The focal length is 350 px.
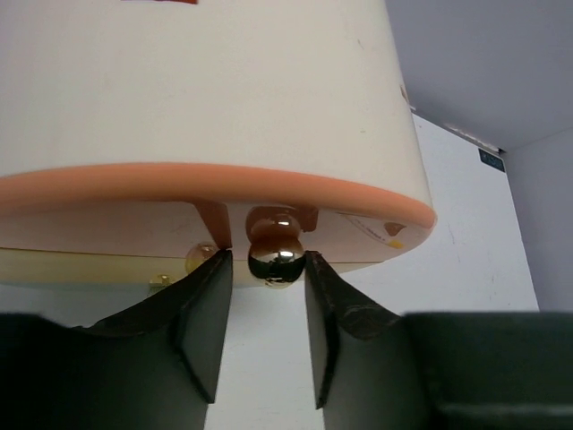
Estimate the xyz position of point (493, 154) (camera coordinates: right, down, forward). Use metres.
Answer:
(0.494, -0.148, 0.803)

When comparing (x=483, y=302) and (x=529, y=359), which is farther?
(x=483, y=302)

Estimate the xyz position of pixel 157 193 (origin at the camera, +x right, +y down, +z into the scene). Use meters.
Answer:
(-0.031, -0.006, 0.089)

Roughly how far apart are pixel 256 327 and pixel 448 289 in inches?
14.05

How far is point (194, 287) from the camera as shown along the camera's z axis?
10.0 centimetres

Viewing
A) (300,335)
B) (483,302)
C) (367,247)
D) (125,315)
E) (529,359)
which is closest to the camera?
(529,359)

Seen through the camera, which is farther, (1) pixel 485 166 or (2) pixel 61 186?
(1) pixel 485 166

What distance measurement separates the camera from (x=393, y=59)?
16.4 centimetres

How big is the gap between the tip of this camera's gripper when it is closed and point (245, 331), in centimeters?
22.4

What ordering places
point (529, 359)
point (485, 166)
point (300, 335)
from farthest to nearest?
point (485, 166) → point (300, 335) → point (529, 359)

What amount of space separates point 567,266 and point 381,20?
2.664 ft

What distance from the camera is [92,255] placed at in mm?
153

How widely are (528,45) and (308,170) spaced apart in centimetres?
62.2

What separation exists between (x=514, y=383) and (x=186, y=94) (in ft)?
0.302

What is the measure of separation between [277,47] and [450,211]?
599mm

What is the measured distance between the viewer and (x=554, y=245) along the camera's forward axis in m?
0.750

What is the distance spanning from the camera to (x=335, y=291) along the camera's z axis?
9.6 cm

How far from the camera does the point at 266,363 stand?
353mm

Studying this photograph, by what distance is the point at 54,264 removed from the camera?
16.6 cm

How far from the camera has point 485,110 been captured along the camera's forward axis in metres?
0.690

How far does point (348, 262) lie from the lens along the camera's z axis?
21.5 cm

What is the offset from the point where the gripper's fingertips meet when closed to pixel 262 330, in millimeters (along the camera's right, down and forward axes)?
(-12, 98, 211)

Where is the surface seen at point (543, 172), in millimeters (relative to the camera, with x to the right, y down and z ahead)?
(600, -105, 792)

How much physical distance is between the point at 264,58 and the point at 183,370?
0.295ft

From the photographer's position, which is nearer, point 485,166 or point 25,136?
point 25,136

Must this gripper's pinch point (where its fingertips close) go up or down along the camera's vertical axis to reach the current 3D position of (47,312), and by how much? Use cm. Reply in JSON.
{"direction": "down", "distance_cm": 5.5}

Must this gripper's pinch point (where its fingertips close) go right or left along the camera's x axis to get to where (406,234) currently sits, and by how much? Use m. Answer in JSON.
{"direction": "right", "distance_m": 0.060}
